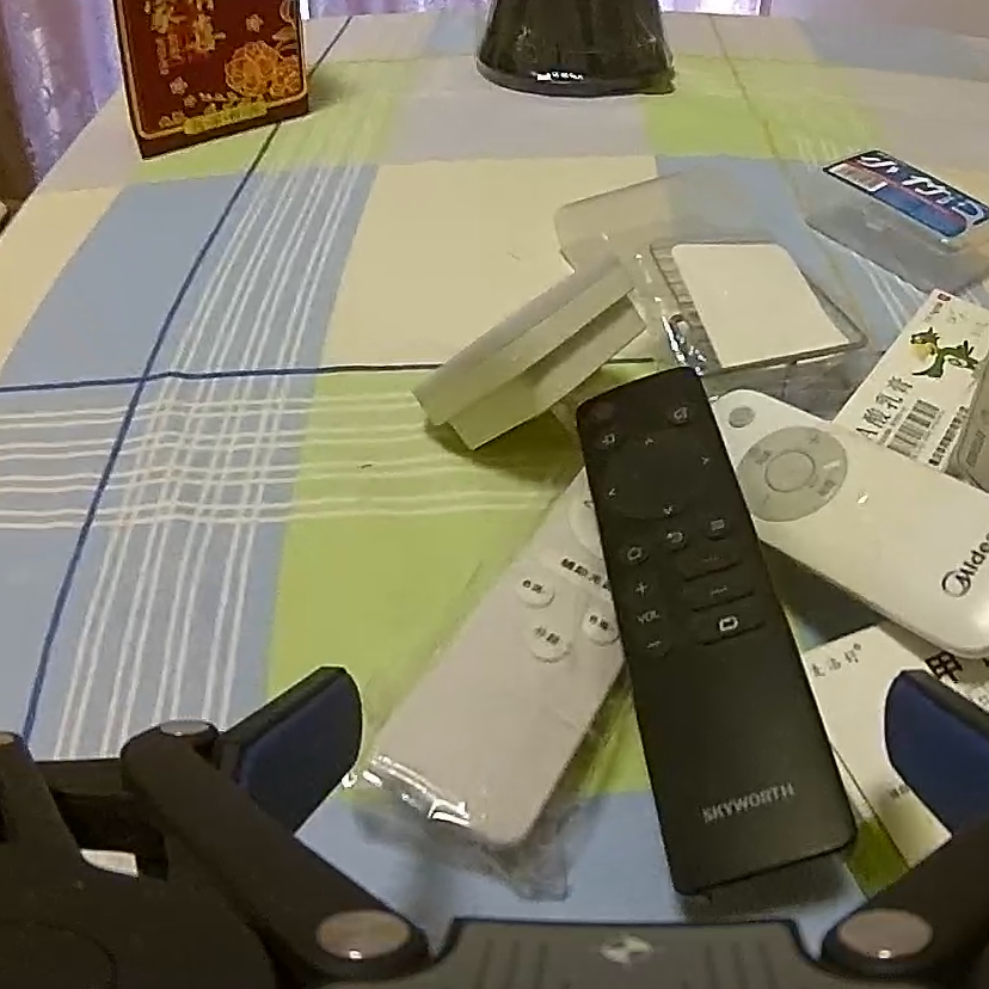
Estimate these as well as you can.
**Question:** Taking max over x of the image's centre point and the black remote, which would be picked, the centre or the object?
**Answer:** The object.

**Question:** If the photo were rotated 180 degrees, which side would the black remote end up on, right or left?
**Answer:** Left.

